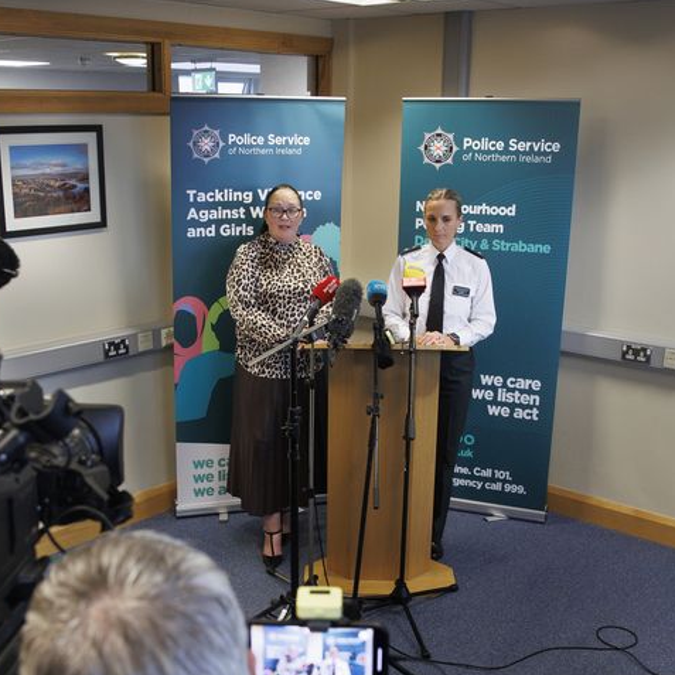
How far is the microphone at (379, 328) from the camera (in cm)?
333.5
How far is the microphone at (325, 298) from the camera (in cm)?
345.9
